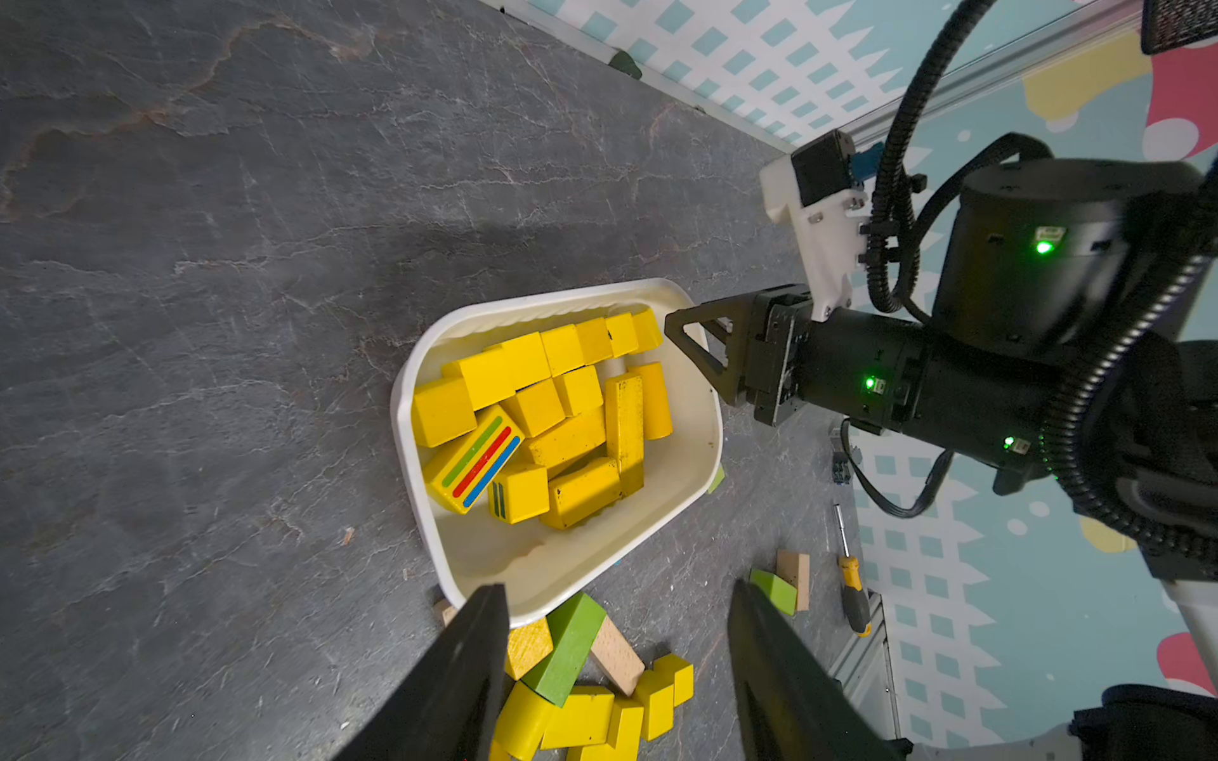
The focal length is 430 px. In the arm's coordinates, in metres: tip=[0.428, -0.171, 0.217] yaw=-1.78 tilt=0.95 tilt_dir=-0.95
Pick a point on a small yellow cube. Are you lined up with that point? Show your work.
Small yellow cube: at (441, 410)
Spot straight below the gripper: (374, 515)
Error right in the picture ≈ 0.021 m
Error up in the picture ≈ 0.055 m
Picture right, in the arm's axes = (cos(yaw), sin(yaw)) = (cos(-1.78), sin(-1.78)) = (-0.208, -0.978)
Picture up, in the arm's axes = (-sin(yaw), cos(yaw)) = (0.978, -0.208)
Move = error right × picture right + error up × picture up = 0.021 × (-0.208, -0.978) + 0.055 × (0.978, -0.208) = (0.049, -0.032) m
Goal = tip + move = (0.428, -0.171) + (0.049, -0.032) = (0.477, -0.203) m
Length of the move = √(0.049² + (-0.032)²) = 0.059 m
Lined up (within 0.02 m)? 0.059 ≥ 0.02, so no
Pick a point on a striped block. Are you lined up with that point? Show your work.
Striped block: at (458, 474)
Spot straight below the gripper: (374, 515)
Error right in the picture ≈ 0.033 m
Error up in the picture ≈ 0.021 m
Picture right, in the arm's axes = (cos(yaw), sin(yaw)) = (cos(-1.78), sin(-1.78)) = (-0.208, -0.978)
Picture up, in the arm's axes = (-sin(yaw), cos(yaw)) = (0.978, -0.208)
Move = error right × picture right + error up × picture up = 0.033 × (-0.208, -0.978) + 0.021 × (0.978, -0.208) = (0.014, -0.037) m
Goal = tip + move = (0.428, -0.171) + (0.014, -0.037) = (0.442, -0.208) m
Length of the move = √(0.014² + (-0.037)²) = 0.040 m
Lined up (within 0.02 m)? 0.040 ≥ 0.02, so no
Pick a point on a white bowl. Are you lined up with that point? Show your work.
White bowl: at (543, 561)
Spot straight below the gripper: (374, 515)
Error right in the picture ≈ 0.093 m
Error up in the picture ≈ -0.033 m
Picture right, in the arm's axes = (cos(yaw), sin(yaw)) = (cos(-1.78), sin(-1.78)) = (-0.208, -0.978)
Picture up, in the arm's axes = (-sin(yaw), cos(yaw)) = (0.978, -0.208)
Move = error right × picture right + error up × picture up = 0.093 × (-0.208, -0.978) + (-0.033) × (0.978, -0.208) = (-0.052, -0.084) m
Goal = tip + move = (0.428, -0.171) + (-0.052, -0.084) = (0.376, -0.255) m
Length of the move = √((-0.052)² + (-0.084)²) = 0.099 m
Lined up (within 0.02 m)? 0.099 ≥ 0.02, so no
